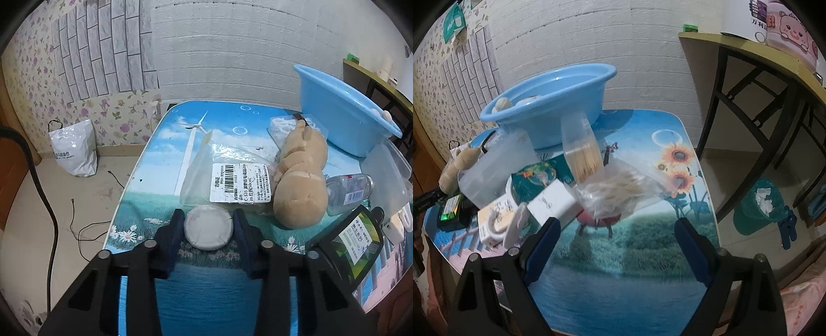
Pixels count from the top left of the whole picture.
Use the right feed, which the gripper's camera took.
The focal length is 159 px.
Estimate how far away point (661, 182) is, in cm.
17.9
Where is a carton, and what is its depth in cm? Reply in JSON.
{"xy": [500, 220], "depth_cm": 13.0}
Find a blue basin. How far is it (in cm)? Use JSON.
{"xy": [547, 103], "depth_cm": 16.6}
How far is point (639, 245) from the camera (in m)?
0.13
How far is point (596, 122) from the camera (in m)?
0.28
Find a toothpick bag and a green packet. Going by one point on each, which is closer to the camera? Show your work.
Toothpick bag: pixel (583, 158), depth ≈ 14.7 cm
Green packet: pixel (537, 178), depth ≈ 16.8 cm
Compare the depths: 14.7 < 16.8
Closer to the camera: toothpick bag
